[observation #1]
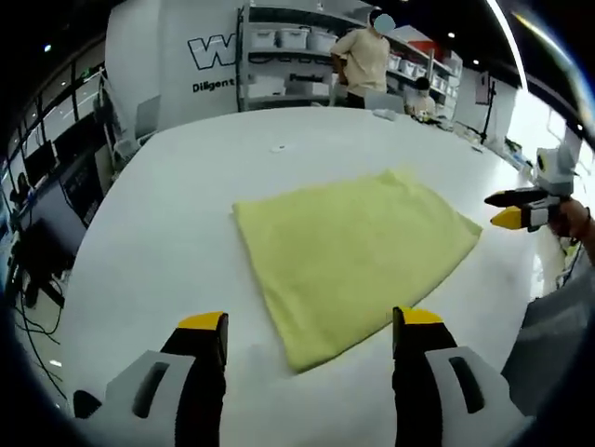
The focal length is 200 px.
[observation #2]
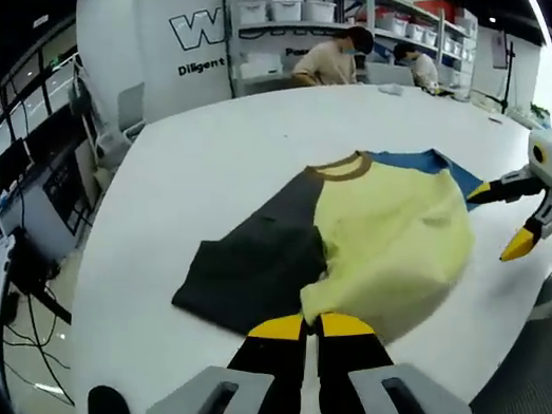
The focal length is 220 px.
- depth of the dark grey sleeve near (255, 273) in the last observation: 24.4 cm
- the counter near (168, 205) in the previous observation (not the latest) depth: 27.8 cm
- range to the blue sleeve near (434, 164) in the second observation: 38.3 cm
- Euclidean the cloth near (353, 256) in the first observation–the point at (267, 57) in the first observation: 275.1 cm
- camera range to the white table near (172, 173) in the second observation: 45.8 cm
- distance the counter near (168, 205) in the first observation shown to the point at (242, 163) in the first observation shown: 17.6 cm
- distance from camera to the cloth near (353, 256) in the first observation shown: 21.4 cm
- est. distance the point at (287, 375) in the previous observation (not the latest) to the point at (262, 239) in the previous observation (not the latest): 14.9 cm
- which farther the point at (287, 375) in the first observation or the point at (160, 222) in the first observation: the point at (160, 222) in the first observation
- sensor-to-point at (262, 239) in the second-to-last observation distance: 22.7 cm
